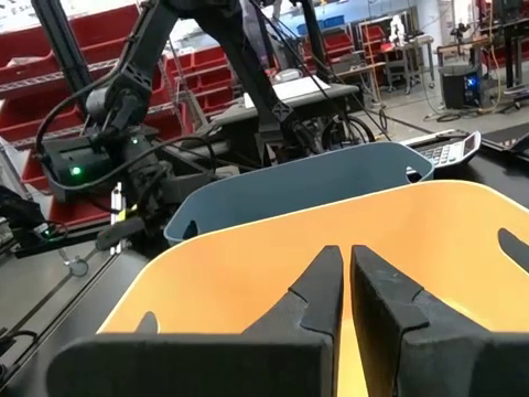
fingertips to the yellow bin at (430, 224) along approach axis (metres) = 0.189
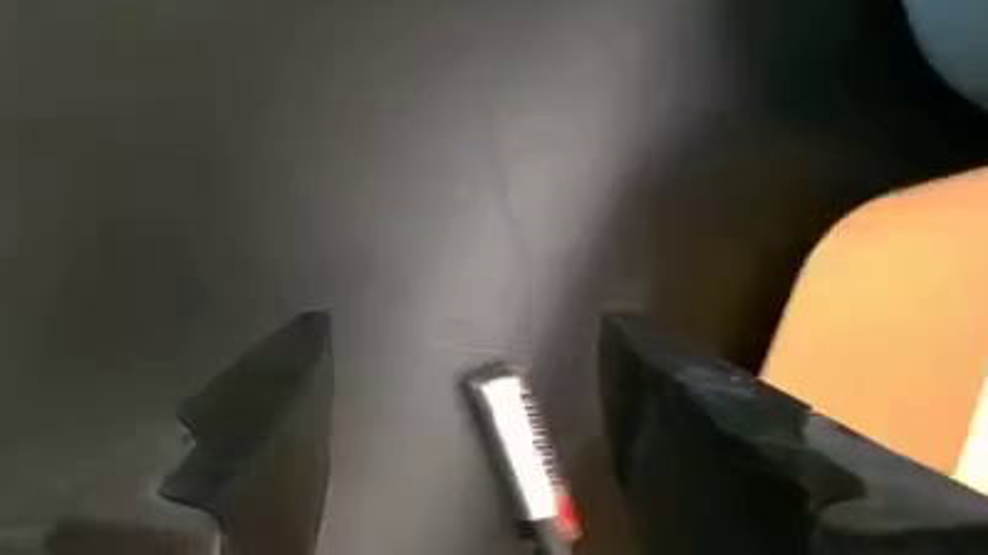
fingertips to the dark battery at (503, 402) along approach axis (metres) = 0.085
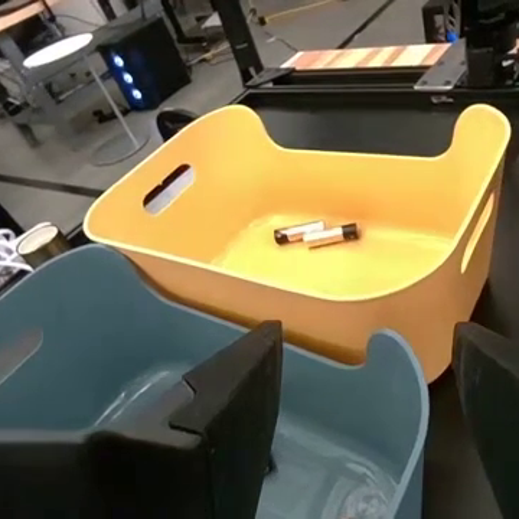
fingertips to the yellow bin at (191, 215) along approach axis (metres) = 0.295
